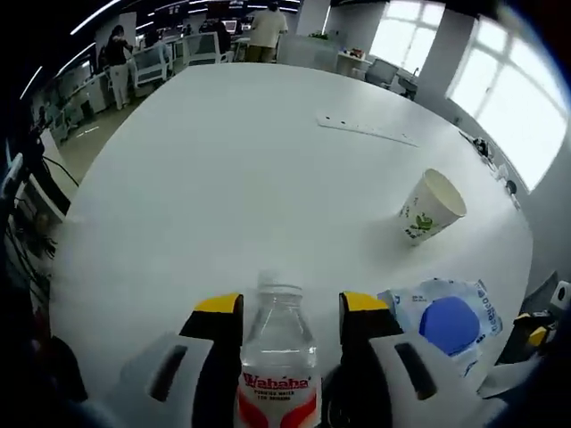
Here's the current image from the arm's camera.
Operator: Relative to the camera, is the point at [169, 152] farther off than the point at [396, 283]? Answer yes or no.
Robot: Yes
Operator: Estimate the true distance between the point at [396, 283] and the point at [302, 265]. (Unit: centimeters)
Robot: I get 11.1 cm.
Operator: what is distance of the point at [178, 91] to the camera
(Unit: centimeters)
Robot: I'd say 37.6 cm.
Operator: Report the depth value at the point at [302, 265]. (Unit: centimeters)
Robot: I'd say 17.4 cm.
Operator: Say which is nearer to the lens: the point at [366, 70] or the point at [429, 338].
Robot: I'd say the point at [429, 338].
